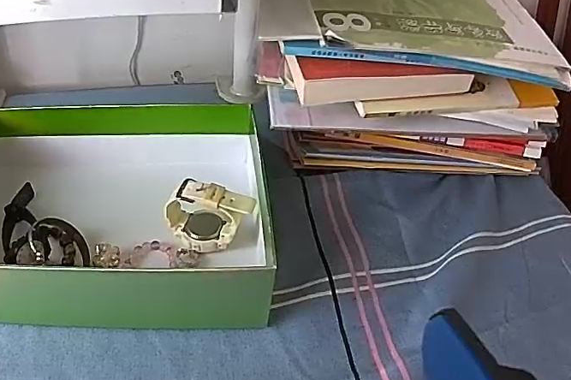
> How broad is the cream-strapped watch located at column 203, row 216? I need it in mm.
65 millimetres
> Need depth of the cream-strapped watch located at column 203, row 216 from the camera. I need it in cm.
46.6 centimetres
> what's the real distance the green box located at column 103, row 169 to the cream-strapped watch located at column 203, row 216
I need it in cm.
12.9 centimetres
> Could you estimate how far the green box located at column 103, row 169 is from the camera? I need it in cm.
53.2 centimetres
